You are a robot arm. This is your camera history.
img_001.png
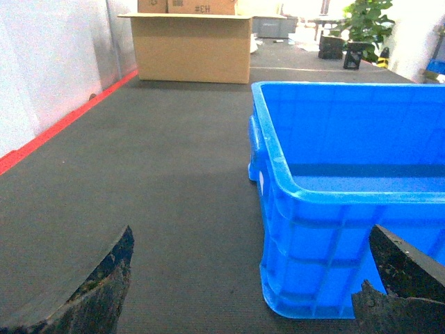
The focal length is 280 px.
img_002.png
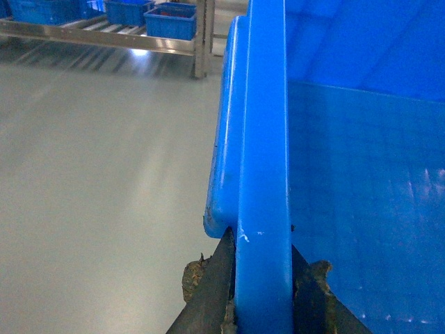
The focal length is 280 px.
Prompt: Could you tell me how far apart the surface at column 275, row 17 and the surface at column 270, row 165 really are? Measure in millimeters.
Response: 70 millimetres

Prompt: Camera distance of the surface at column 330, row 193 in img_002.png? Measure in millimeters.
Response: 257 millimetres

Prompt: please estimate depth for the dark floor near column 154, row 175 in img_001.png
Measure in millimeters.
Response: 545 millimetres

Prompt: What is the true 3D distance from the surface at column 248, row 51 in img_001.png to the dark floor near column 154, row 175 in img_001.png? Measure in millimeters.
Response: 753 millimetres

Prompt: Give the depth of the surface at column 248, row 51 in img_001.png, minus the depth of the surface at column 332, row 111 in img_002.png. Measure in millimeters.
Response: 792 millimetres

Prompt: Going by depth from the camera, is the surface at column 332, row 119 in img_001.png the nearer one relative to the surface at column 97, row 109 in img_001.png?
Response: yes

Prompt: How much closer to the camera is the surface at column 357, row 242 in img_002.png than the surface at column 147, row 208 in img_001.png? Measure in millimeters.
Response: 212 millimetres

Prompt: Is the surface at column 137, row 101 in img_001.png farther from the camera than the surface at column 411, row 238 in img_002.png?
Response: yes

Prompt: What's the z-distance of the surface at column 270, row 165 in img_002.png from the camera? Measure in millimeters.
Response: 85 millimetres

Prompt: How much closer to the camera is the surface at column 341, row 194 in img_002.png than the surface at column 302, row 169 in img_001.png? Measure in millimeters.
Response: 286 millimetres

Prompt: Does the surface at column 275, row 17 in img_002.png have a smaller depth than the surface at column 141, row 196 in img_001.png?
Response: yes

